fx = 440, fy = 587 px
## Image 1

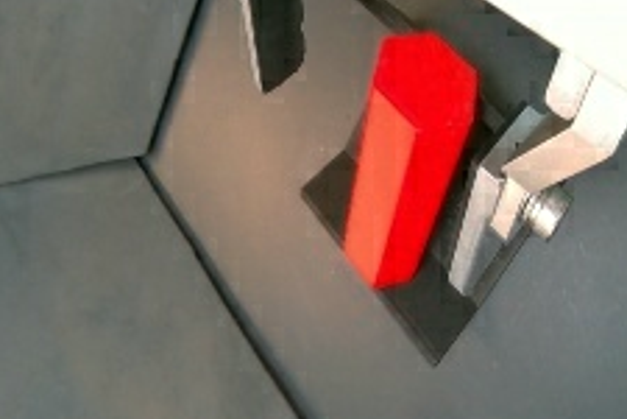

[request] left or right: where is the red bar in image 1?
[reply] Right
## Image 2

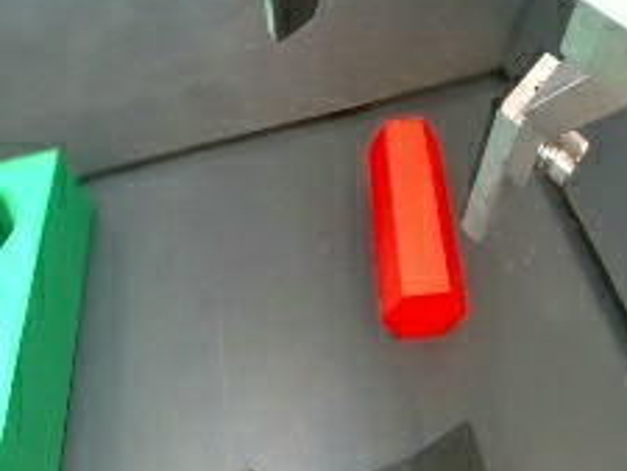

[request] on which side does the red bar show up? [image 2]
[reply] Right
